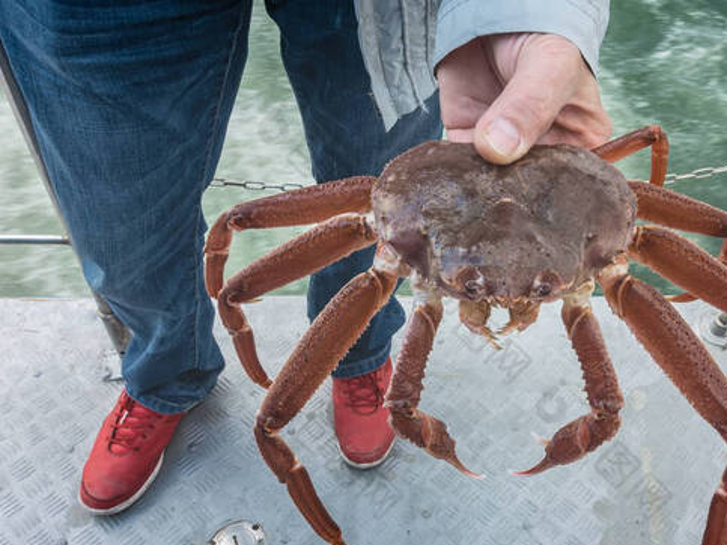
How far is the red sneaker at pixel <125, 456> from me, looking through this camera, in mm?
1188mm
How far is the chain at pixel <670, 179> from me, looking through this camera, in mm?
1257mm
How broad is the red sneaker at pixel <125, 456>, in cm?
10.8cm
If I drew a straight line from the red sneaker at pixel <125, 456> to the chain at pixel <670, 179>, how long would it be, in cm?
99.6cm
